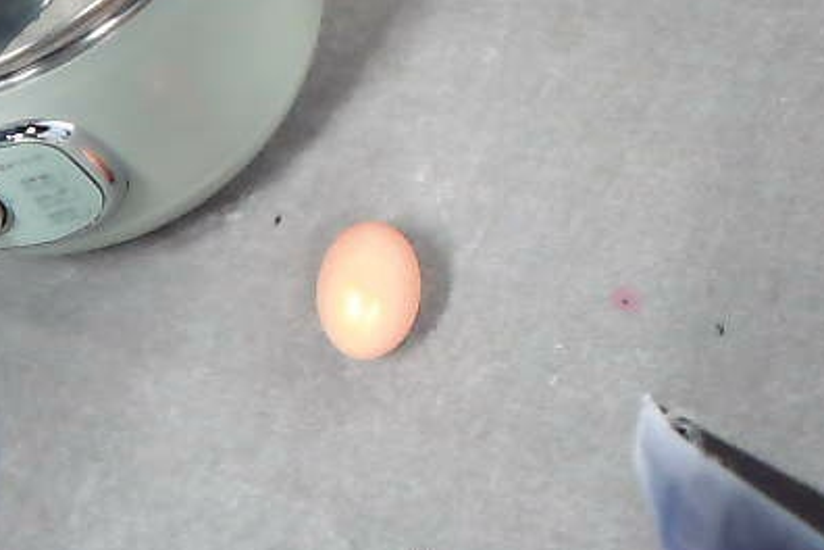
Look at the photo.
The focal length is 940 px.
With the gripper as reference, the egg at (369, 284) sits to the right.
In the gripper's forward direction, the gap from the tips to the egg at (369, 284) measures 22.5 cm.
